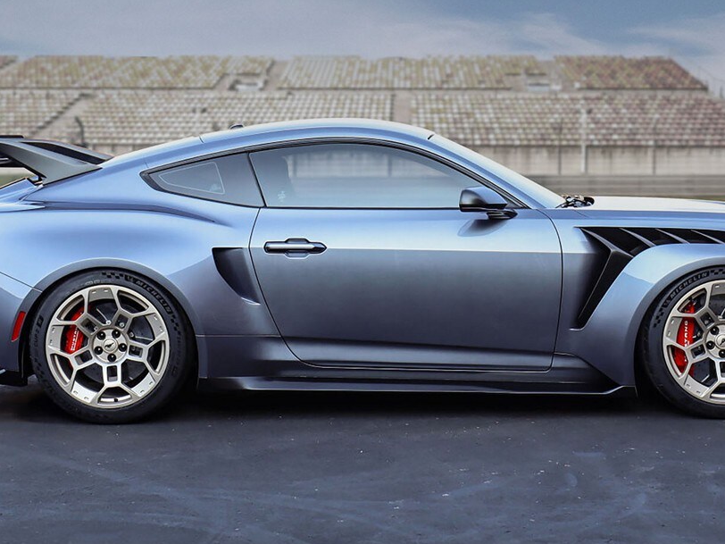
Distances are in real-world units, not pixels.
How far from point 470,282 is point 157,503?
1604mm

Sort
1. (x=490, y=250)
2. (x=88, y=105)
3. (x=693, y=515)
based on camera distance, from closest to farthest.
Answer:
(x=693, y=515) → (x=490, y=250) → (x=88, y=105)

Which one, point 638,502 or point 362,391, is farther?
point 362,391

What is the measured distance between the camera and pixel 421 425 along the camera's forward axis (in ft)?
15.1

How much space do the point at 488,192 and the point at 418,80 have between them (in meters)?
57.8

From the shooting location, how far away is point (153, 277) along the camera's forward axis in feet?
15.0

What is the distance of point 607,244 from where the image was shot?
4.53m

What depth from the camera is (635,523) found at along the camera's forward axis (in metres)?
3.27

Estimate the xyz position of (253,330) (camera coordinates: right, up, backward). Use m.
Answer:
(-0.45, -0.24, -4.60)

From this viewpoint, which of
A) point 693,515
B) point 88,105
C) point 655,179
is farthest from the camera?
point 88,105

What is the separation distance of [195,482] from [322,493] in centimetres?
46

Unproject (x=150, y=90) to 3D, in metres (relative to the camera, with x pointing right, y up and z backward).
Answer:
(-11.58, 9.91, -61.57)

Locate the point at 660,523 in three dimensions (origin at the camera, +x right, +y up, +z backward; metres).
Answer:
(0.88, -0.74, -3.26)

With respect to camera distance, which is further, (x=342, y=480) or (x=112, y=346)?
(x=112, y=346)

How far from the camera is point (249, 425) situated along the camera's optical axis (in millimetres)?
4658

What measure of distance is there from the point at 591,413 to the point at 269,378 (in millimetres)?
1386

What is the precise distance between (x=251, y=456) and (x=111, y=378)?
857mm

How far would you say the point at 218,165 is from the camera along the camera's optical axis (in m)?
4.75

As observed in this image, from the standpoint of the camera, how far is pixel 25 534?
10.6ft

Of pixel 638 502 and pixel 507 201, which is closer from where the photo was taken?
pixel 638 502

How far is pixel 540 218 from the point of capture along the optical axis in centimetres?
458

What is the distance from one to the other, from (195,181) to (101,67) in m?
65.0

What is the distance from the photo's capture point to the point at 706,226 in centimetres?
459
